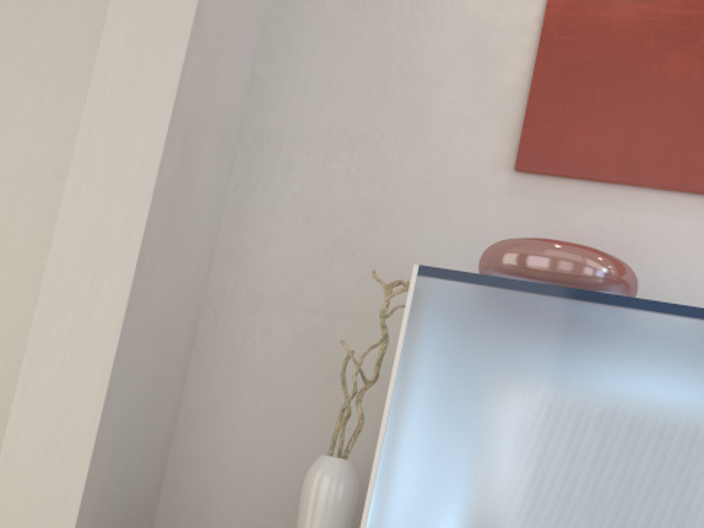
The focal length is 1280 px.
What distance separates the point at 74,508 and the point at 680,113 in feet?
8.63

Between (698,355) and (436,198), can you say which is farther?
(436,198)

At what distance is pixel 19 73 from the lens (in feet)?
18.5

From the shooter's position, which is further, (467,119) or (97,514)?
(467,119)

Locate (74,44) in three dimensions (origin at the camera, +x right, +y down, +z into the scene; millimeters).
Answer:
(-1223, -972, 5623)

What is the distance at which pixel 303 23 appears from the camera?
537 cm

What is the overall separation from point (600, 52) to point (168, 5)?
1.64 metres

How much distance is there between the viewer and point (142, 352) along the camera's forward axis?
4676mm

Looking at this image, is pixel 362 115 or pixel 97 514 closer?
pixel 97 514

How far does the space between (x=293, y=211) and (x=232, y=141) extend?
386mm

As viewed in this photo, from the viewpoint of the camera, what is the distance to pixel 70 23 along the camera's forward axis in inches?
222

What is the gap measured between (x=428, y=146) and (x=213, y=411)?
1.35 m

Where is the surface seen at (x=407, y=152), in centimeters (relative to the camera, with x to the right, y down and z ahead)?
(22, -44, 513)

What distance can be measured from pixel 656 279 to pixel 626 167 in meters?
0.44

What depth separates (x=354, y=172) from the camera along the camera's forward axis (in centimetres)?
517

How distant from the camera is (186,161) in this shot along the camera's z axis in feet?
15.8

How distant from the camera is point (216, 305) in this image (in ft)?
17.0

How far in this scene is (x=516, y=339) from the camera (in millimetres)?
4179

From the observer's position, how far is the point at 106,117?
4673 millimetres

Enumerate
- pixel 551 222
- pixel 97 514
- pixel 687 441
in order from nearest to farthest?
pixel 687 441, pixel 97 514, pixel 551 222

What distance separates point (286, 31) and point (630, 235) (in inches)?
64.9

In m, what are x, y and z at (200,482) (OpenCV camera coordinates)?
(-0.60, 0.86, 5.02)

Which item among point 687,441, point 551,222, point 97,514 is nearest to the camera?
point 687,441
